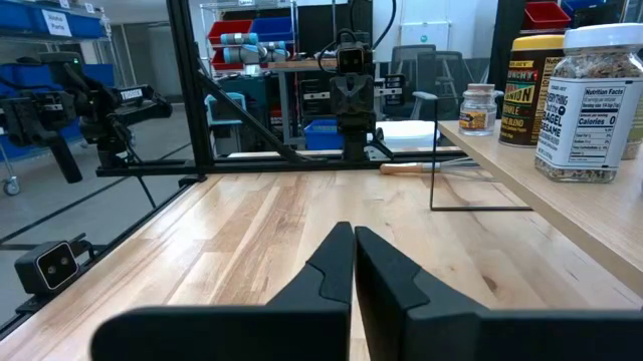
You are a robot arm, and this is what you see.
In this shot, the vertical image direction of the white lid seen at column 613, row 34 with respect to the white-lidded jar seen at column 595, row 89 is up.
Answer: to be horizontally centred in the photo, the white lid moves left.
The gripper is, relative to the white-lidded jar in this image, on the left.
